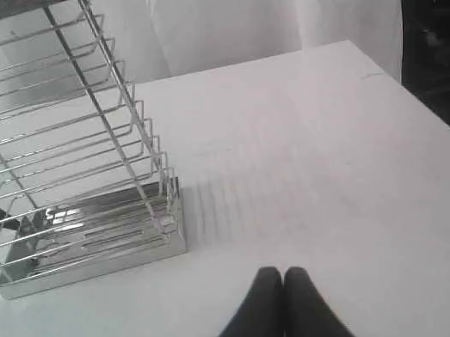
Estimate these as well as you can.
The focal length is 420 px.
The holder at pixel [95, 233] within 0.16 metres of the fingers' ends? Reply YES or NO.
NO
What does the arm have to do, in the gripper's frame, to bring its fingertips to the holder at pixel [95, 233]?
0.169 metres to the left, 0.111 metres down, 0.267 metres forward
